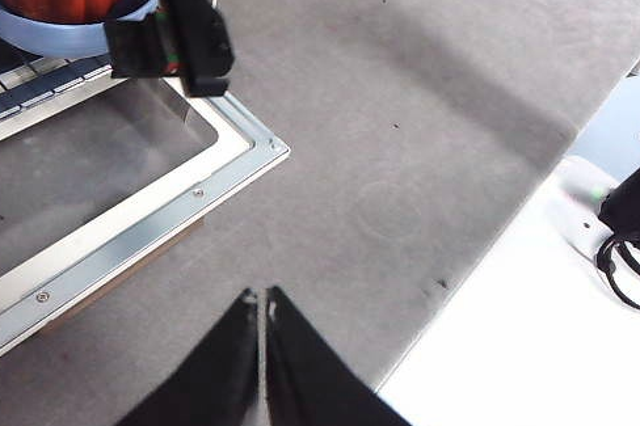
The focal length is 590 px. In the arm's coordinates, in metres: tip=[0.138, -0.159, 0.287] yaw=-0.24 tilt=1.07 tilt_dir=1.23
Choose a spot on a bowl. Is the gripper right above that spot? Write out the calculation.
Bowl: pixel (32, 32)
Where the gripper would land: below the picture
Gap right in the picture ~ -0.123 m
Gap up in the picture ~ 0.245 m
Picture right, in the arm's axes = (cos(yaw), sin(yaw)) = (cos(-0.24), sin(-0.24)) = (0.971, -0.238)
Picture up, in the arm's axes = (-sin(yaw), cos(yaw)) = (0.238, 0.971)
Move = gap right * picture right + gap up * picture up = -0.123 * (0.971, -0.238) + 0.245 * (0.238, 0.971) = (-0.061, 0.267) m
New position = tip + move = (0.138, -0.159) + (-0.061, 0.267) = (0.077, 0.108) m
Length of the move = sqrt((-0.061)**2 + 0.267**2) = 0.274 m
Lined up (within 0.02 m)? 0.274 >= 0.02, so no
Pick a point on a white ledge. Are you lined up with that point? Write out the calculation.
White ledge: pixel (542, 334)
Where the gripper would land: below the picture
Gap right in the picture ~ 0.267 m
Gap up in the picture ~ 0.130 m
Picture right, in the arm's axes = (cos(yaw), sin(yaw)) = (cos(-0.24), sin(-0.24)) = (0.971, -0.238)
Picture up, in the arm's axes = (-sin(yaw), cos(yaw)) = (0.238, 0.971)
Move = gap right * picture right + gap up * picture up = 0.267 * (0.971, -0.238) + 0.130 * (0.238, 0.971) = (0.290, 0.063) m
New position = tip + move = (0.138, -0.159) + (0.290, 0.063) = (0.428, -0.096) m
Length of the move = sqrt(0.290**2 + 0.063**2) = 0.297 m
Lined up (within 0.02 m)? 0.297 >= 0.02, so no
